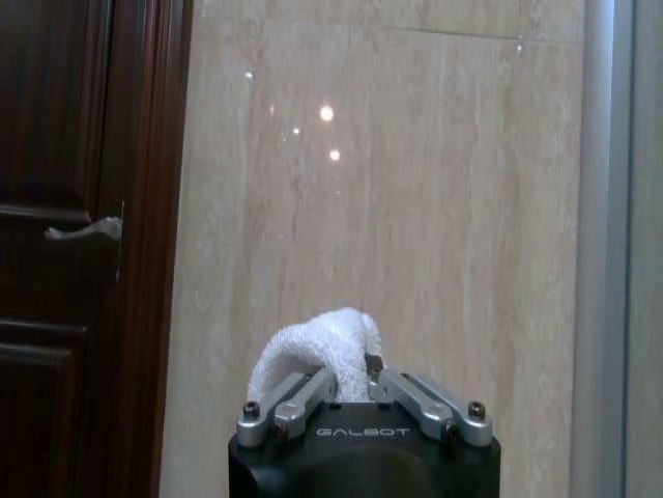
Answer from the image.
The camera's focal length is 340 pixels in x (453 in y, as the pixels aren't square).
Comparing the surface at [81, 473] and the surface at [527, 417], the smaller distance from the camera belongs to the surface at [527, 417].
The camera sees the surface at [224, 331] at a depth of 16.8 in.
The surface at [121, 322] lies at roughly 16.6 in from the camera.
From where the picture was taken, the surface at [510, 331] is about 16.0 in away.
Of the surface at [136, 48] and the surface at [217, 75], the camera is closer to the surface at [217, 75].
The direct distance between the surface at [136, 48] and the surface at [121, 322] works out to 13.7 in.
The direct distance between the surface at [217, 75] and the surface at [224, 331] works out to 9.9 in.
